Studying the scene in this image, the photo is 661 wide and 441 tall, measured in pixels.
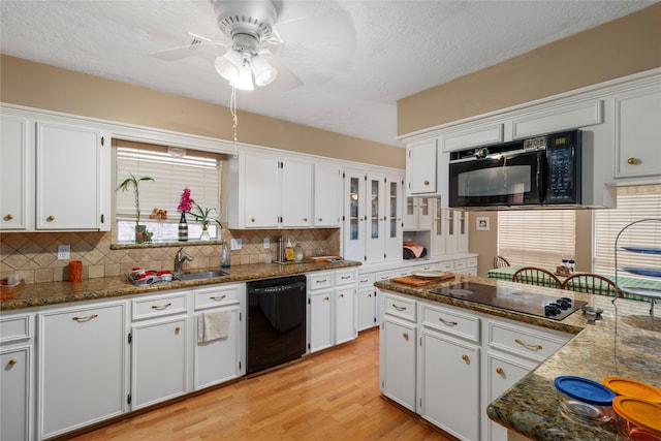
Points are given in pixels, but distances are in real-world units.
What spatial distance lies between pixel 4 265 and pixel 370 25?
308 centimetres

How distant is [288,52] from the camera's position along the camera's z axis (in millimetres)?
2109

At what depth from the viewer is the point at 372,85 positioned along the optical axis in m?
2.62

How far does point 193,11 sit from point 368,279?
10.9 ft

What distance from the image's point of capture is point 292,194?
358cm

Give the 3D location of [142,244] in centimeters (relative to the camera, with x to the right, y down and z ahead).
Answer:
(-175, 22, 290)

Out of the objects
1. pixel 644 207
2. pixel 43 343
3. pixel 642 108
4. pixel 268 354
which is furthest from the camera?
pixel 644 207

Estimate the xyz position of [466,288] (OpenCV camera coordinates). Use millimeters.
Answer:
(1024, 514, 2361)

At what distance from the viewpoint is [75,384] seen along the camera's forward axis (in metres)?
2.13

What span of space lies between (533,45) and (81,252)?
147 inches

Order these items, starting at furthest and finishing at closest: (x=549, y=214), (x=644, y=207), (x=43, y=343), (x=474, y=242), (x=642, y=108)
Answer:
(x=474, y=242)
(x=549, y=214)
(x=644, y=207)
(x=43, y=343)
(x=642, y=108)

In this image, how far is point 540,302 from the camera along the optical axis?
199 centimetres

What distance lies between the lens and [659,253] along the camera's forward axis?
1.44 metres

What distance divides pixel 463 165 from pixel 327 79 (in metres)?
1.27

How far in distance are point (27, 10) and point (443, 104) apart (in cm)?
277

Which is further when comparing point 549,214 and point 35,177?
point 549,214

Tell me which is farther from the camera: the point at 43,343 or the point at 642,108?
the point at 43,343

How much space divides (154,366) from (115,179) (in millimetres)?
1663

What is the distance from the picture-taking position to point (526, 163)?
2070 mm

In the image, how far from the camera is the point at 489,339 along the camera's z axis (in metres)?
1.89

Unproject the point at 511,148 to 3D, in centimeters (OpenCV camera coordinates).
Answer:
(128, -51, 221)

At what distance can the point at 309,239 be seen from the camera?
4.11 m

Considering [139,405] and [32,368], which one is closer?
[32,368]
